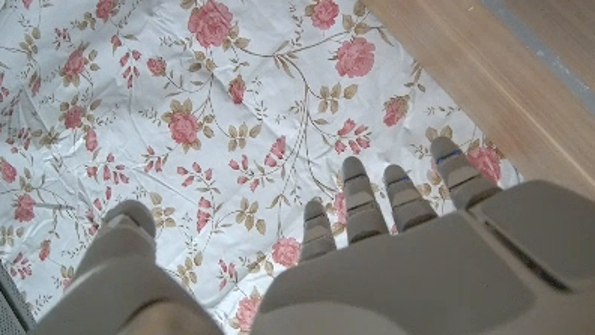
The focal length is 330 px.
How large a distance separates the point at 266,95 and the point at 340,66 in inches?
5.41

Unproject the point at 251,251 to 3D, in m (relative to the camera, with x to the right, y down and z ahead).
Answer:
(-0.076, 0.130, 0.580)

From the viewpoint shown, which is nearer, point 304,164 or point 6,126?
point 304,164

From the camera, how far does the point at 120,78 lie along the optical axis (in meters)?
0.667

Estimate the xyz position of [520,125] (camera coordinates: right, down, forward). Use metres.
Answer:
(0.231, -0.040, 0.330)

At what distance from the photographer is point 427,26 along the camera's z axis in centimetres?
35.2

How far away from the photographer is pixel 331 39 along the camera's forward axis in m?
0.531

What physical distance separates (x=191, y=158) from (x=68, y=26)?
1.311 feet

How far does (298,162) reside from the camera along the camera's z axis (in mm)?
555

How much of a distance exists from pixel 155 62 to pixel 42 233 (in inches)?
15.95

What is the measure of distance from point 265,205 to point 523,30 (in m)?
0.442

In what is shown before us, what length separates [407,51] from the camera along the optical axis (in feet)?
1.611

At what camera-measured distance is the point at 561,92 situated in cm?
22.9

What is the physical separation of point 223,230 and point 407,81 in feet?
1.274

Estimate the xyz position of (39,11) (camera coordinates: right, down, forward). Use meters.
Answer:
(-0.555, -0.313, 0.749)

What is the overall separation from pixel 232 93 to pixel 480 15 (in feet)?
1.451

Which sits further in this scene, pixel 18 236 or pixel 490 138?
pixel 18 236

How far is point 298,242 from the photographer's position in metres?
0.544

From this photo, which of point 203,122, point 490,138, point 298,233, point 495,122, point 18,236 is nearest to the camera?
point 495,122

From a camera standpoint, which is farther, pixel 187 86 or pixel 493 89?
pixel 187 86

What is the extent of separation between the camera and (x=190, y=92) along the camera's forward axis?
62.1cm

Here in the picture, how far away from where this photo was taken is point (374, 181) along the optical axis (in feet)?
1.658

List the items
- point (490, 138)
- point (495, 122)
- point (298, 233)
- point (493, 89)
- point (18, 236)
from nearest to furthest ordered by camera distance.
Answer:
point (493, 89) → point (495, 122) → point (490, 138) → point (298, 233) → point (18, 236)
